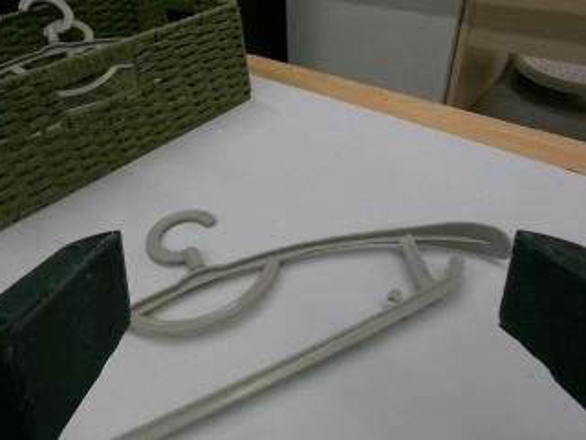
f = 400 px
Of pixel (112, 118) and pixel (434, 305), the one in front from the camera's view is pixel (434, 305).
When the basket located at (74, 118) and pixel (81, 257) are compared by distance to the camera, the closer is pixel (81, 257).
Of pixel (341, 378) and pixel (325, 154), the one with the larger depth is pixel (325, 154).
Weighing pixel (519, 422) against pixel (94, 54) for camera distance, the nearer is pixel (519, 422).
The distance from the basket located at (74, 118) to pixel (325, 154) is 250 millimeters.
